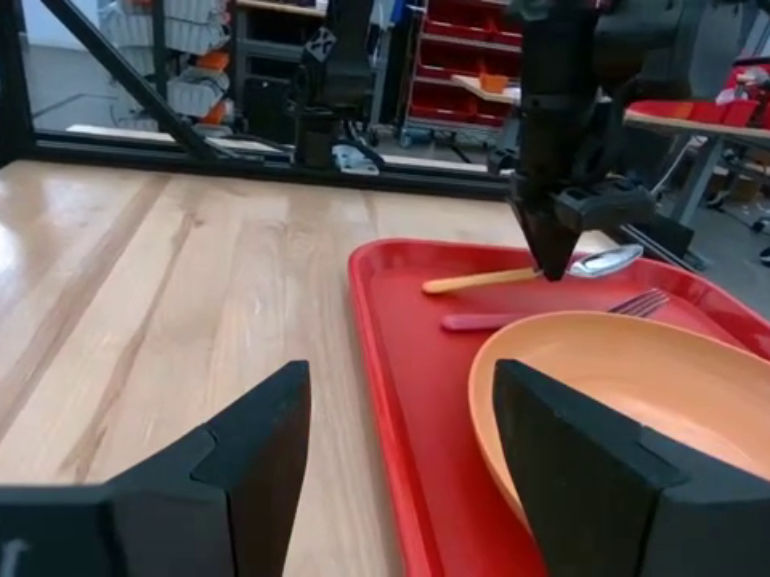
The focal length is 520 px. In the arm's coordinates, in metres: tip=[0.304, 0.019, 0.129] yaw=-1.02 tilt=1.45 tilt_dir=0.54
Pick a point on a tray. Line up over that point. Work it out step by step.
Tray: at (464, 537)
Spot straight below the gripper: below the picture
Offset right in the picture ≈ 0.057 m
Offset up in the picture ≈ 0.070 m
Picture right, in the arm's axes = (cos(yaw), sin(yaw)) = (cos(-1.02), sin(-1.02)) = (0.523, -0.852)
Picture up, in the arm's axes = (-sin(yaw), cos(yaw)) = (0.852, 0.523)
Move = offset right × picture right + offset up × picture up = 0.057 × (0.523, -0.852) + 0.070 × (0.852, 0.523) = (0.089, -0.012) m
New position = tip + move = (0.304, 0.019) + (0.089, -0.012) = (0.393, 0.007) m
Length of the move = √(0.089² + (-0.012)²) = 0.090 m
Lined up before the move (within 0.02 m)? 0.090 ≥ 0.02, so no
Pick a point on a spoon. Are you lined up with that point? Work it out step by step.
Spoon: at (602, 263)
Spot straight below the gripper: below the picture
Offset right in the picture ≈ 0.222 m
Offset up in the picture ≈ 0.325 m
Picture right, in the arm's axes = (cos(yaw), sin(yaw)) = (cos(-1.02), sin(-1.02)) = (0.523, -0.852)
Picture up, in the arm's axes = (-sin(yaw), cos(yaw)) = (0.852, 0.523)
Move = offset right × picture right + offset up × picture up = 0.222 × (0.523, -0.852) + 0.325 × (0.852, 0.523) = (0.393, -0.019) m
New position = tip + move = (0.304, 0.019) + (0.393, -0.019) = (0.697, 0.000) m
Length of the move = √(0.393² + (-0.019)²) = 0.393 m
Lined up (within 0.02 m)? 0.393 ≥ 0.02, so no
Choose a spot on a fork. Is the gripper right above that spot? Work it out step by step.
Fork: at (648, 302)
Spot straight below the gripper: below the picture
Offset right in the picture ≈ 0.279 m
Offset up in the picture ≈ 0.328 m
Picture right, in the arm's axes = (cos(yaw), sin(yaw)) = (cos(-1.02), sin(-1.02)) = (0.523, -0.852)
Picture up, in the arm's axes = (-sin(yaw), cos(yaw)) = (0.852, 0.523)
Move = offset right × picture right + offset up × picture up = 0.279 × (0.523, -0.852) + 0.328 × (0.852, 0.523) = (0.425, -0.066) m
New position = tip + move = (0.304, 0.019) + (0.425, -0.066) = (0.729, -0.047) m
Length of the move = √(0.425² + (-0.066)²) = 0.430 m
Lined up (within 0.02 m)? 0.430 ≥ 0.02, so no
